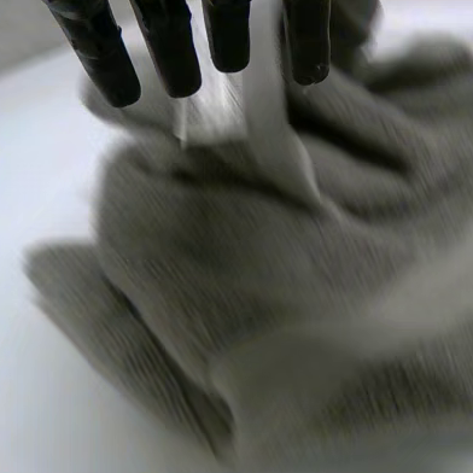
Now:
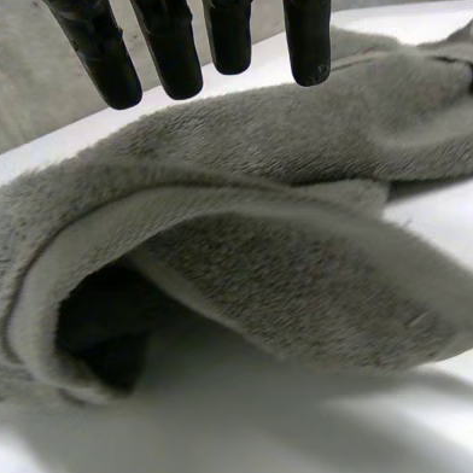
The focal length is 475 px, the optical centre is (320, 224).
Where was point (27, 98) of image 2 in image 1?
out of view
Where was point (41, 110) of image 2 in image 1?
out of view
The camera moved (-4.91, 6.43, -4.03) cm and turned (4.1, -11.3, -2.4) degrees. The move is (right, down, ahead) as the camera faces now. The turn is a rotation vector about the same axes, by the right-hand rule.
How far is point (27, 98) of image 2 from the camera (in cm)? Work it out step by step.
In image 1: out of view, so can't triangulate
Estimated depth ≈ 62.2 cm
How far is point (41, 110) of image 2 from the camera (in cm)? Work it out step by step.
In image 1: out of view, so can't triangulate
Estimated depth ≈ 63.8 cm
